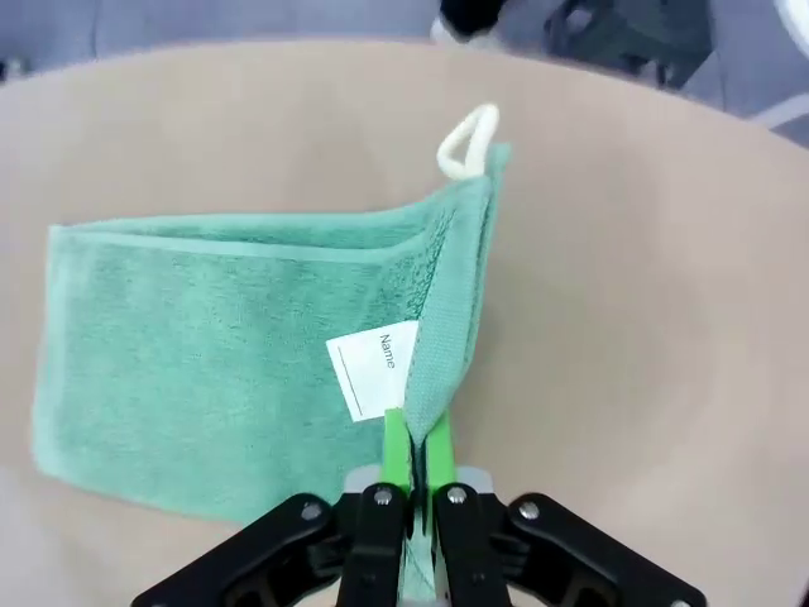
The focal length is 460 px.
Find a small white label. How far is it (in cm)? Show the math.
Location: (369, 359)
Endpoints: (371, 330), (389, 408)
Apparent size = √((389 - 371)² + (408 - 330)²) = 80 px
Actual size ≈ 2.4 cm
Distance from the camera = focal length × actual size / apparent size = 460 × 2.4 / 80 = 13.8 cm
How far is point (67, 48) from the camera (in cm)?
107.7
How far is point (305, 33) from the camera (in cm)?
109.3
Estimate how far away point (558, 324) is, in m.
0.253
